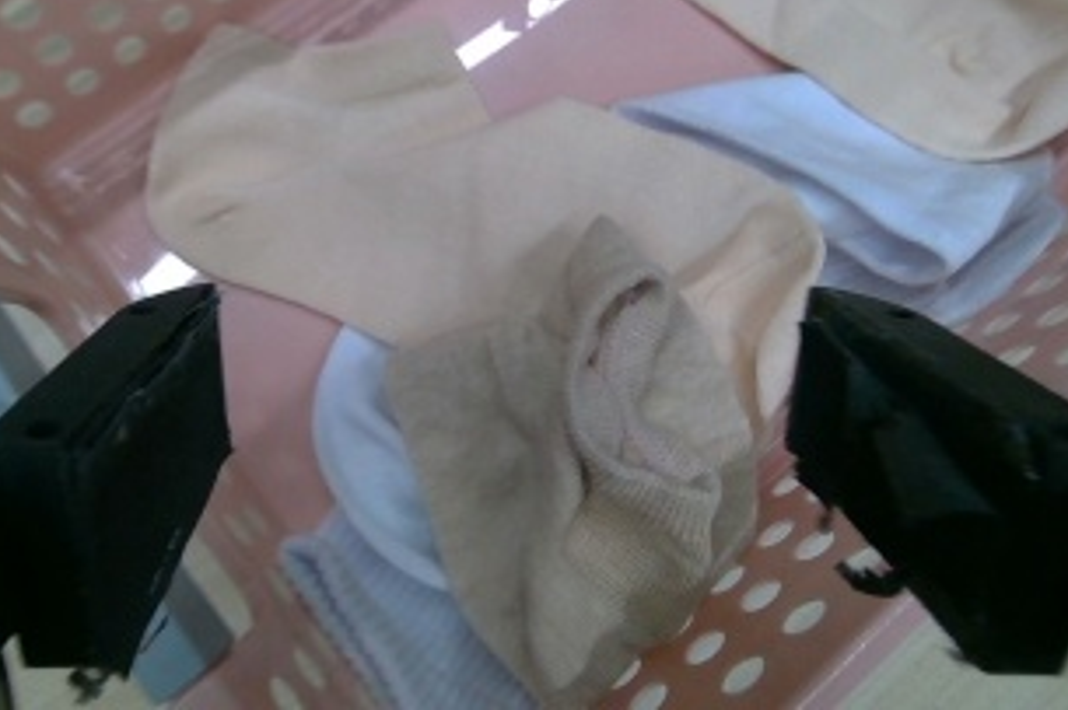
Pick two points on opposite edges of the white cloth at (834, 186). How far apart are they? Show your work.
Physical size ~ 11.0 cm
Opposite edges: (628, 118), (1037, 253)
Apparent size = sqrt((1037 - 628)**2 + (253 - 118)**2) = 431 px
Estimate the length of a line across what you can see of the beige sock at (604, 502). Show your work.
Physical size ~ 7.4 cm
Opposite edges: (488, 327), (683, 622)
Apparent size = sqrt((683 - 488)**2 + (622 - 327)**2) = 354 px
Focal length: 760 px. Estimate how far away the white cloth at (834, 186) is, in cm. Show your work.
Depth = focal length * physical size / apparent size = 760 * 11.0 / 431 = 19.4 cm
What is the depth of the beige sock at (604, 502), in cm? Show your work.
Depth = focal length * physical size / apparent size = 760 * 7.4 / 354 = 15.9 cm
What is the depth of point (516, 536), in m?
0.165
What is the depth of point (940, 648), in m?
0.201
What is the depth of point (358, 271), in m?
0.208
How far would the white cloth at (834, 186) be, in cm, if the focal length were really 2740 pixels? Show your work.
Depth = focal length * physical size / apparent size = 2740 * 11.0 / 431 = 69.9 cm
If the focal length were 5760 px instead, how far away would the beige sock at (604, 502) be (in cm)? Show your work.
Depth = focal length * physical size / apparent size = 5760 * 7.4 / 354 = 120.4 cm
